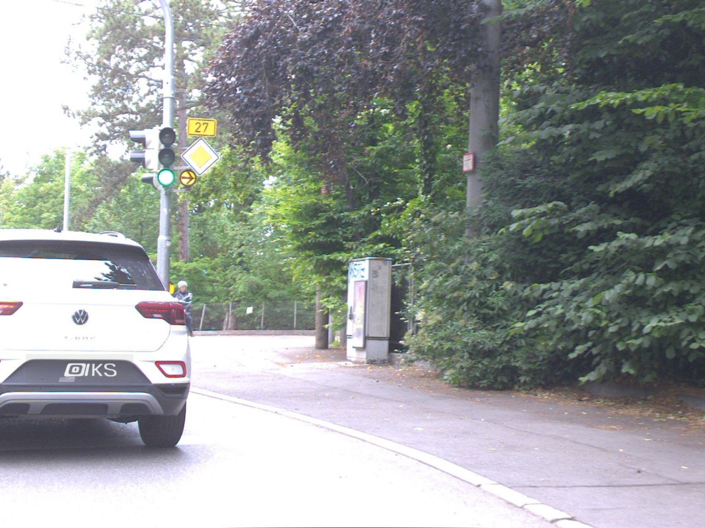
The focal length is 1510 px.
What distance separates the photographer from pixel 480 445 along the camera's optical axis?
11398 millimetres

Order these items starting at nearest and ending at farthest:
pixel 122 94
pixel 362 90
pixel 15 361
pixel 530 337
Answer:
pixel 15 361, pixel 530 337, pixel 362 90, pixel 122 94

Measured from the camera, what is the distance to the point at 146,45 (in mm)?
57772

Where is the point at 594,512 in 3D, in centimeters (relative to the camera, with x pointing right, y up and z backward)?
(138, -141, -861)

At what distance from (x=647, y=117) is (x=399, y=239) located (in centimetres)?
780

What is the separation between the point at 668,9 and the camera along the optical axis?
42.3 ft

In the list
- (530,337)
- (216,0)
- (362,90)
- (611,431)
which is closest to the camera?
(611,431)

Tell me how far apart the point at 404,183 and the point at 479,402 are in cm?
760

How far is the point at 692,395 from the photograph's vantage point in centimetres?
1353

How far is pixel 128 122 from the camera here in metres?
63.3

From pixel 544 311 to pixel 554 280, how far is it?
42 cm

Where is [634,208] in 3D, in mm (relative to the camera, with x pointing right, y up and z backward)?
(2760, 537, -14765)

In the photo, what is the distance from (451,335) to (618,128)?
10.9 feet

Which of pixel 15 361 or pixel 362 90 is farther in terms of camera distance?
pixel 362 90

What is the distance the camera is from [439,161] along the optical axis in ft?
63.0

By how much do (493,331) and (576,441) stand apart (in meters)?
3.90

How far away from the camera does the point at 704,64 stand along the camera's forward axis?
13.3 m

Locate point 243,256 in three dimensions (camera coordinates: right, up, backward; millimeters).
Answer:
(-4269, 286, -59373)

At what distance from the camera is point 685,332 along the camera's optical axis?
1260 cm

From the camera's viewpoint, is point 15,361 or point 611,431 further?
point 611,431

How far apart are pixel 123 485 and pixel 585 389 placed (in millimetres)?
6833

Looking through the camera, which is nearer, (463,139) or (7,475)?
(7,475)

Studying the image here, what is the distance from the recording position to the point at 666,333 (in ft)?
42.3
